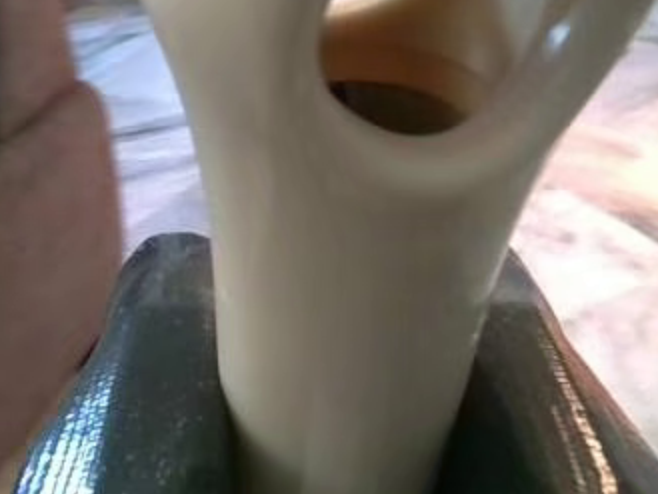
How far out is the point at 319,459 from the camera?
67mm

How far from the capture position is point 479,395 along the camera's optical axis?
7.1 centimetres

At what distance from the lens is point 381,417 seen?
0.212ft

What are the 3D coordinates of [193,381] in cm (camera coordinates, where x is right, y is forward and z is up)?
(-1.1, 6.6, -1.1)

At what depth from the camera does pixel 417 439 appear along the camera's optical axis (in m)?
0.07

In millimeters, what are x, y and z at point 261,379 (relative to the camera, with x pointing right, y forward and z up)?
(-5, 64, -10)

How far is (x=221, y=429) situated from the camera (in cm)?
6.6

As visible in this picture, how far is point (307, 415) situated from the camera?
6.4cm

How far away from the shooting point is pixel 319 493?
0.07 meters

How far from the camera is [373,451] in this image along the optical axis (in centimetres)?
6.7

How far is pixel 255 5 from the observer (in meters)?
0.08

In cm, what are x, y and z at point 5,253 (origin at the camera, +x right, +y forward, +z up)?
(-37.8, 92.4, -0.7)
